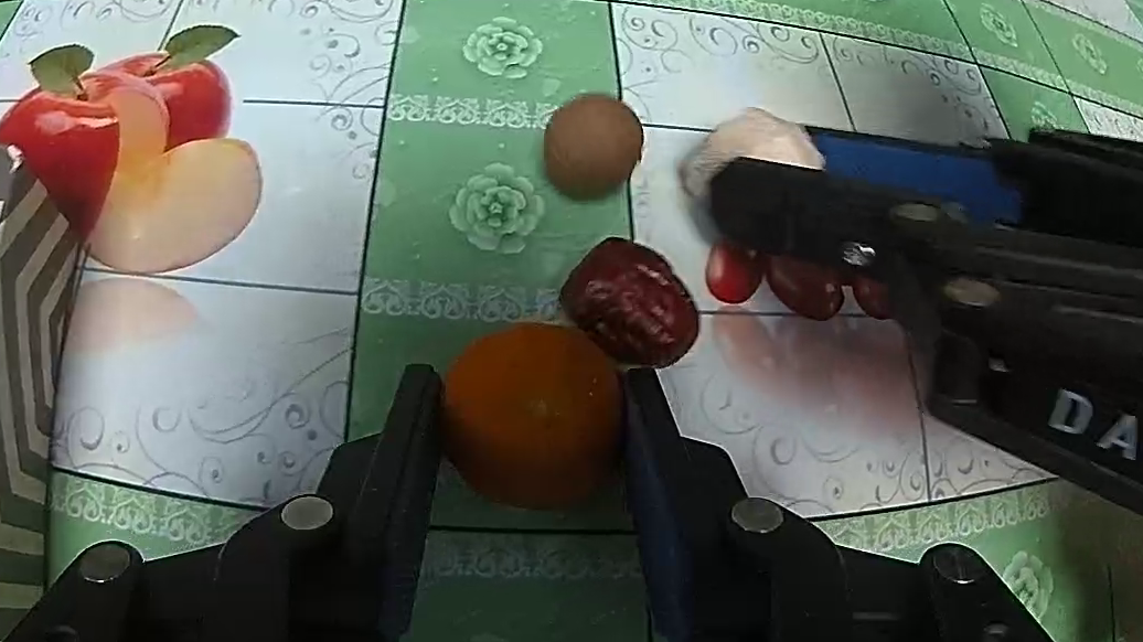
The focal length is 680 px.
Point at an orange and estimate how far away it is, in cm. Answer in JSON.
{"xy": [533, 429], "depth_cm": 10.3}
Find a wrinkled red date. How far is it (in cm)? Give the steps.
Location: (630, 302)
Opposite edges: (583, 259), (687, 353)
Size in the image = √((687 − 583)² + (353 − 259)²) = 140 px
Actual size ≈ 2.8 cm
Depth = focal length × actual size ÷ size in the image = 680 × 2.8 ÷ 140 = 13.6 cm
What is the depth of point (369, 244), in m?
0.144
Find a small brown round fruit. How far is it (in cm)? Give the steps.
Location: (594, 148)
Opposite edges: (593, 93), (593, 201)
Size in the image = 201 − 93 = 108 px
Actual size ≈ 2.4 cm
Depth = focal length × actual size ÷ size in the image = 680 × 2.4 ÷ 108 = 15.1 cm
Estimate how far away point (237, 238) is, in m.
0.141
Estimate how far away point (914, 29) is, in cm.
20.4
